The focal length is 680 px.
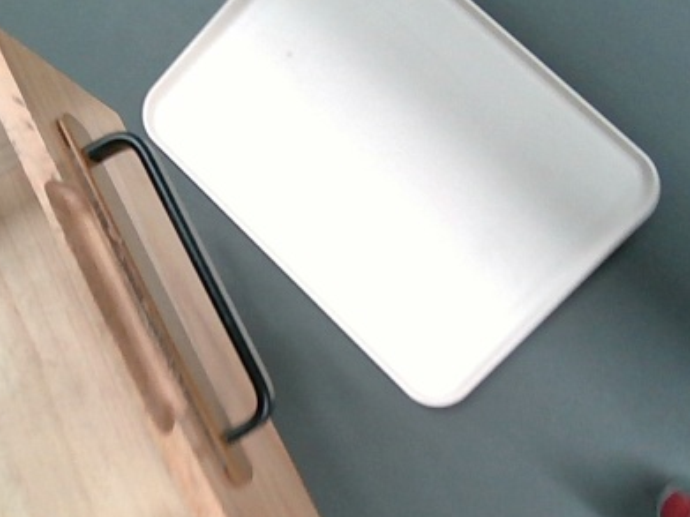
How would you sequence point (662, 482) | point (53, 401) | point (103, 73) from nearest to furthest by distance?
1. point (53, 401)
2. point (662, 482)
3. point (103, 73)

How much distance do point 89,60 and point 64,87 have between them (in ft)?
0.947

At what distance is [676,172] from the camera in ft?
1.855

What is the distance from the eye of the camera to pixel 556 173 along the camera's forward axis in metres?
0.576

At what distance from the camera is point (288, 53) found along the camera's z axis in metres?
0.611

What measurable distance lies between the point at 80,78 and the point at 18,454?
373mm

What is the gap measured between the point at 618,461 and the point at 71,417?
1.392 ft

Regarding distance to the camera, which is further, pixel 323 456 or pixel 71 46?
pixel 71 46

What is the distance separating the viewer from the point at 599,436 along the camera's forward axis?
55.5 cm

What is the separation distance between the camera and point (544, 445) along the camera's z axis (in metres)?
0.560

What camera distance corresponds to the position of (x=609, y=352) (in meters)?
0.560

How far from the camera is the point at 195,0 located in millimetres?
626

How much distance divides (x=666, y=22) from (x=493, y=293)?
0.261 metres

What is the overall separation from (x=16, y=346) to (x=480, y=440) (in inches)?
14.48

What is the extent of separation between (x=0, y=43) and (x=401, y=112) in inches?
13.84

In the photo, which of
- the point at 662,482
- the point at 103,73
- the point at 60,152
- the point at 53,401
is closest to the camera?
the point at 60,152

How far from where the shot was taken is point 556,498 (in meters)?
0.555

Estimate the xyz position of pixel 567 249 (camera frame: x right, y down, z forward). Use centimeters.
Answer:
(18.3, -0.6, 57.0)

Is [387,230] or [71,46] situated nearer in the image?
[387,230]

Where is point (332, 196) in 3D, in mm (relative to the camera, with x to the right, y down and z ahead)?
(-11, -53, 596)

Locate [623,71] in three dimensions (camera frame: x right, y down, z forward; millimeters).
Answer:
(228, -153, 577)

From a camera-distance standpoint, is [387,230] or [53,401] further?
[387,230]

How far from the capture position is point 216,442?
0.304m
